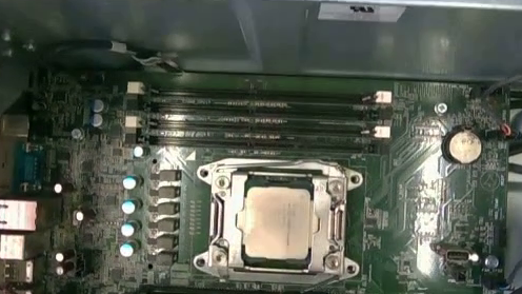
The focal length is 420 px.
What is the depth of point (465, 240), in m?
0.264
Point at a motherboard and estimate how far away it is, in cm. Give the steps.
Position in the image: (209, 194)
Edges: (6, 232), (504, 238)
Size in the image = √((504 − 6)² + (238 − 232)²) = 498 px
Physical size ≈ 29.9 cm
Depth = focal length × physical size ÷ size in the image = 420 × 29.9 ÷ 498 = 25.2 cm
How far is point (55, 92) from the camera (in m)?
0.269
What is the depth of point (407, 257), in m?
0.264
